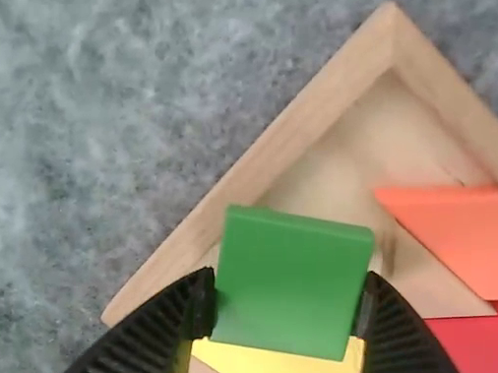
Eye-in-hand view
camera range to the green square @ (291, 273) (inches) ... 4.3
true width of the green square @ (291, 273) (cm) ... 3.6
